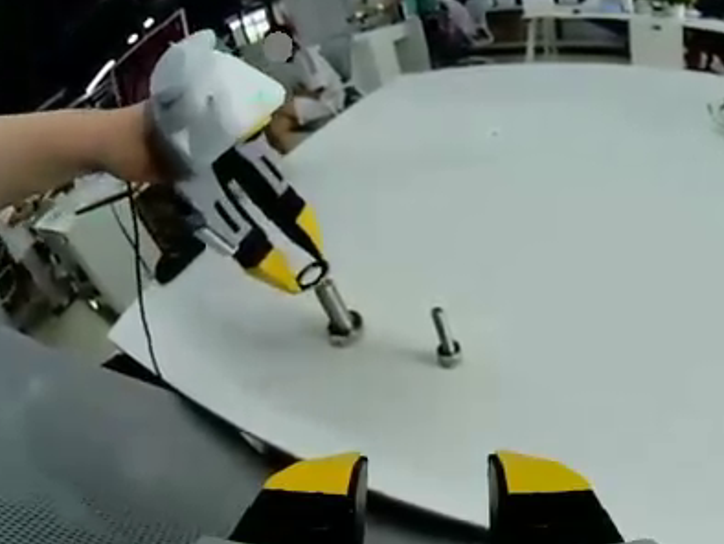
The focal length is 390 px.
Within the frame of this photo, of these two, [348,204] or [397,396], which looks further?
[348,204]

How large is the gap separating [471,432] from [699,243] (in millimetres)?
317

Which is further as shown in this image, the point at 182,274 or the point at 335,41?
the point at 335,41

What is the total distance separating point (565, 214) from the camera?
40.7 cm

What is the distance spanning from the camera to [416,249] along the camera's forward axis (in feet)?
1.463

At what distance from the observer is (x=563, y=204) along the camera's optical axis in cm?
42.1

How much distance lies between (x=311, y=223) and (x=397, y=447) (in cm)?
19.1

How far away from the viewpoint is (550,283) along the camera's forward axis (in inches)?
13.25

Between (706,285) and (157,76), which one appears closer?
(157,76)

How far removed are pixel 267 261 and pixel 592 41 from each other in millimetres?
5400

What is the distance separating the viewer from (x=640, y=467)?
184mm

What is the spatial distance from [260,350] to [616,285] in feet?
1.199

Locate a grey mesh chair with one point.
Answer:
[52, 543]

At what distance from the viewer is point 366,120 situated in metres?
0.911

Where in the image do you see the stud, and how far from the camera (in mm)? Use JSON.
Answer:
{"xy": [445, 337], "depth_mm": 292}

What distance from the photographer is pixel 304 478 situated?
0.297 ft

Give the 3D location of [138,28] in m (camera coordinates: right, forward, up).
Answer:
(-3.251, 3.987, 3.368)

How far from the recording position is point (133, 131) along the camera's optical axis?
22.3 centimetres

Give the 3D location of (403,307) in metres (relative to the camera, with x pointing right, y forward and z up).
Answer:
(0.041, 0.380, -0.035)
